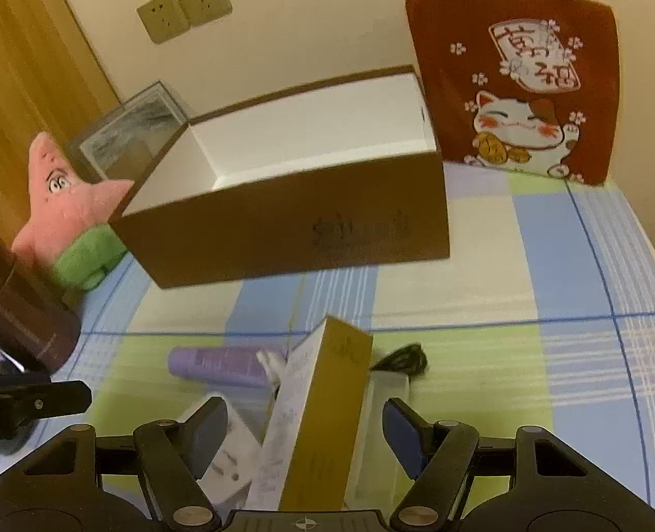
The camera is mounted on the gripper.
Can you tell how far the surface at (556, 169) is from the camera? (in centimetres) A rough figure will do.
39 cm
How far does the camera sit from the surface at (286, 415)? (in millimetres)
215 mm
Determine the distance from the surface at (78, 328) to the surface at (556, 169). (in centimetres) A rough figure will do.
64 cm
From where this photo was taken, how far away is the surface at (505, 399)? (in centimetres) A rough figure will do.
25 cm
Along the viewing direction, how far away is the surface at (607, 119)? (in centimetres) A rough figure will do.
31 cm
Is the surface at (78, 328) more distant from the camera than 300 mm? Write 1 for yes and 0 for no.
1
